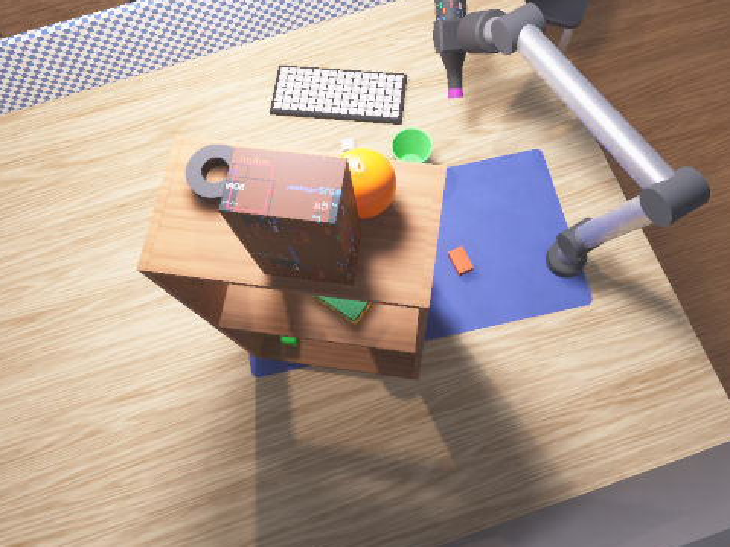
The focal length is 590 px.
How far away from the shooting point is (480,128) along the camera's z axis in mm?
1307

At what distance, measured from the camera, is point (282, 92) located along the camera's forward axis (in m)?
1.349

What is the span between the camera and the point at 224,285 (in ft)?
3.009

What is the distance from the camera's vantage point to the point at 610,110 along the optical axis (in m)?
0.820

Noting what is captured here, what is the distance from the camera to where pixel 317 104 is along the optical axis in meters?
1.335

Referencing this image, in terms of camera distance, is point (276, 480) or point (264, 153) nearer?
point (264, 153)

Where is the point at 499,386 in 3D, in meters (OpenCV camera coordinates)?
(0.258, 0.216, 1.129)

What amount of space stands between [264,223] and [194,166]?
22.1 cm

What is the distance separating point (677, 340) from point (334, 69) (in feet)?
3.076

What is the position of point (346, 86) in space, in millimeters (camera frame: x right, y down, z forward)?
(-41, -428, 1344)

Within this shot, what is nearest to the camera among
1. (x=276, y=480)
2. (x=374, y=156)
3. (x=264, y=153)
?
(x=264, y=153)

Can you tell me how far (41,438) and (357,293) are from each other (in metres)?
0.854

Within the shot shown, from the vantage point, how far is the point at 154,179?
1.319 metres

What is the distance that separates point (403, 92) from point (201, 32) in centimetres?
47.5

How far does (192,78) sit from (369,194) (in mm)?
967

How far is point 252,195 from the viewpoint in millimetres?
492

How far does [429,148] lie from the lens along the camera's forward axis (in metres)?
1.226

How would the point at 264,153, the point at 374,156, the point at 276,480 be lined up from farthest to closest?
the point at 276,480 > the point at 374,156 > the point at 264,153

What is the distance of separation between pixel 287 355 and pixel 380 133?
21.01 inches

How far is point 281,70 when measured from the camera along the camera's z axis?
136.8 centimetres

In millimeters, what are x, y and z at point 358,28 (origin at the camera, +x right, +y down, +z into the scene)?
(-14, -589, 1413)

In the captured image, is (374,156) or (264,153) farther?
(374,156)
